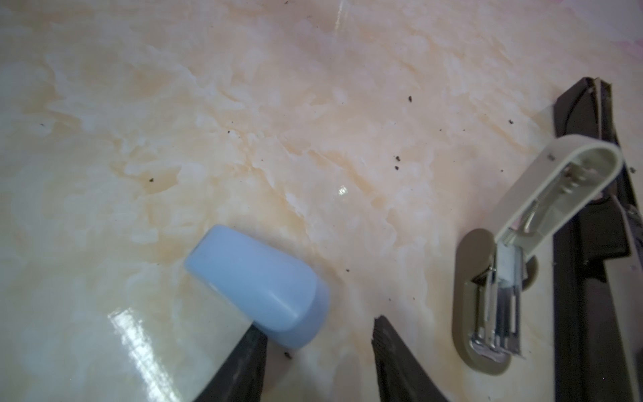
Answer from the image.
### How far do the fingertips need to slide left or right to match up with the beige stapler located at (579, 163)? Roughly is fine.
Right: 111 millimetres

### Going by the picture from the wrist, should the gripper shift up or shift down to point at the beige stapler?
Up

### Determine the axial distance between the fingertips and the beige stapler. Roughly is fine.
29 millimetres

